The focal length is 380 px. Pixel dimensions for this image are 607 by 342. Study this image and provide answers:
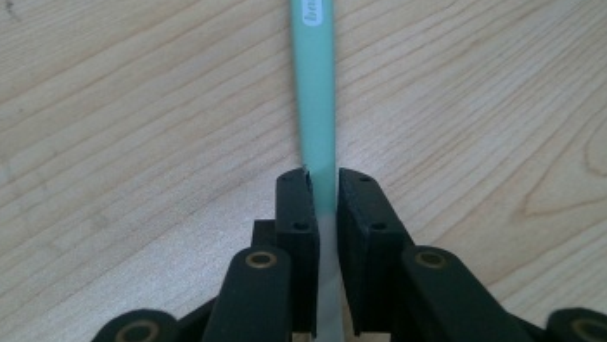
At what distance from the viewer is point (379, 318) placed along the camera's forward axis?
77 millimetres

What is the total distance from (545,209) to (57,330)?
154 mm

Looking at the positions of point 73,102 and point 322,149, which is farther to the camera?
point 73,102

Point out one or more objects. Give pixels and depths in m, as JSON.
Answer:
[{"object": "handle", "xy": [315, 75], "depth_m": 0.110}]

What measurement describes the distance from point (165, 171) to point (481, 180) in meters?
0.104

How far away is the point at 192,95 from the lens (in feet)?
0.435

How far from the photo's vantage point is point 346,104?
5.22 inches

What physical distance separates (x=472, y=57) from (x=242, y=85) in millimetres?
84

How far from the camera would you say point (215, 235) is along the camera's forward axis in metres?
0.116

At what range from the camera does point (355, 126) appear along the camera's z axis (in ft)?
0.426

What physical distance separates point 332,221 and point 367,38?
77 mm

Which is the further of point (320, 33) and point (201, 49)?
point (201, 49)

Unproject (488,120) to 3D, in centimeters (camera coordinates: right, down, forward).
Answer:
(6.3, -1.7, 13.2)

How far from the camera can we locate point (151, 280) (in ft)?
0.365

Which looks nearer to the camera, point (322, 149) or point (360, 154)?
point (322, 149)

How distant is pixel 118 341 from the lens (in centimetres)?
5.3

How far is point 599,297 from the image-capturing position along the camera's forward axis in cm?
11.3

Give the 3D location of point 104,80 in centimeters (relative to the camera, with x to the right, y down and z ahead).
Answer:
(-7.3, -3.3, 13.4)
